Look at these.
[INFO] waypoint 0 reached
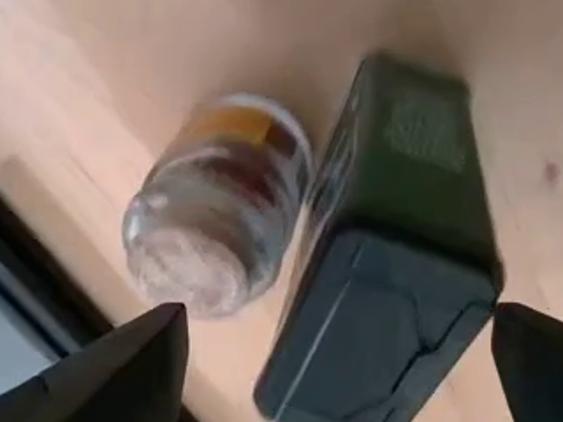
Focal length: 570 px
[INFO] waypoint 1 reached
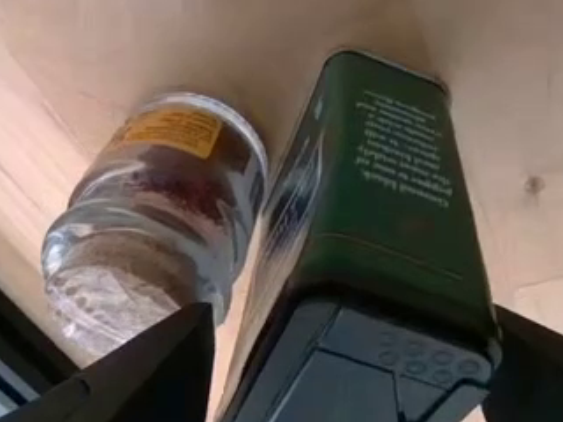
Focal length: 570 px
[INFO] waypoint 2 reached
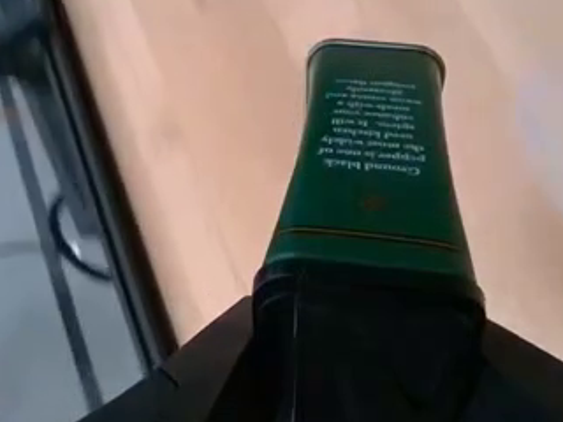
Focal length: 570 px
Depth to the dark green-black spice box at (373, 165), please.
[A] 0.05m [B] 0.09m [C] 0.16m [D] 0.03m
[B]
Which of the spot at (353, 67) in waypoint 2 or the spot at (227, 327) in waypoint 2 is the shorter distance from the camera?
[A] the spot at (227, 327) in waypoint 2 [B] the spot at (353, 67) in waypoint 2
[A]
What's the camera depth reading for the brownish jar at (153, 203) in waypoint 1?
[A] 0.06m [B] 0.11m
[B]
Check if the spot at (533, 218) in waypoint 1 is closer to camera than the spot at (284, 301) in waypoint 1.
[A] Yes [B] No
[B]
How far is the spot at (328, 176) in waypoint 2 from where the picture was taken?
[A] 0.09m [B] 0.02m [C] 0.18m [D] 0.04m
[A]
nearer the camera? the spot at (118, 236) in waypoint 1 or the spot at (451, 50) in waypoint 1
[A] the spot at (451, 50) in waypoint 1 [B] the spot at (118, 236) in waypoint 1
[B]
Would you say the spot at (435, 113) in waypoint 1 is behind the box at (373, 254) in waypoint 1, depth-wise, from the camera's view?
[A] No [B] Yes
[B]
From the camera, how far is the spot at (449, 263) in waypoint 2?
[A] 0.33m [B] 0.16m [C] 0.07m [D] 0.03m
[C]
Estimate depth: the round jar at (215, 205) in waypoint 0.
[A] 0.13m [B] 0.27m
[A]
